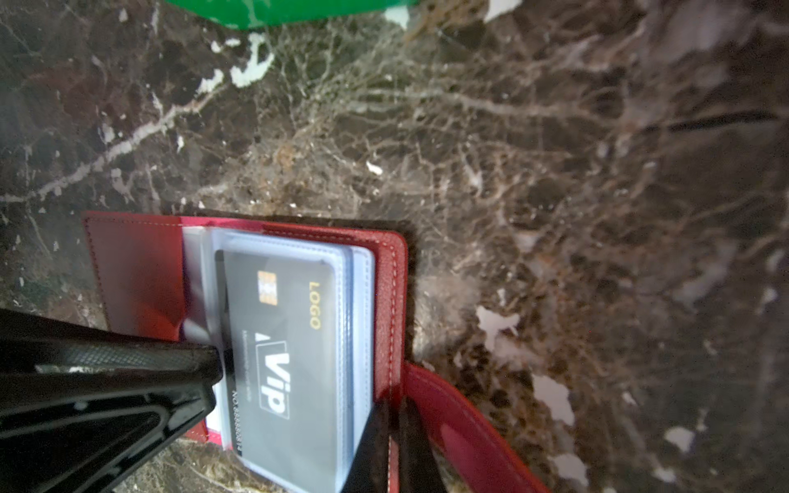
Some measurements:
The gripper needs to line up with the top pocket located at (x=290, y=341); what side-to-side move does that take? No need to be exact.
left 3 cm
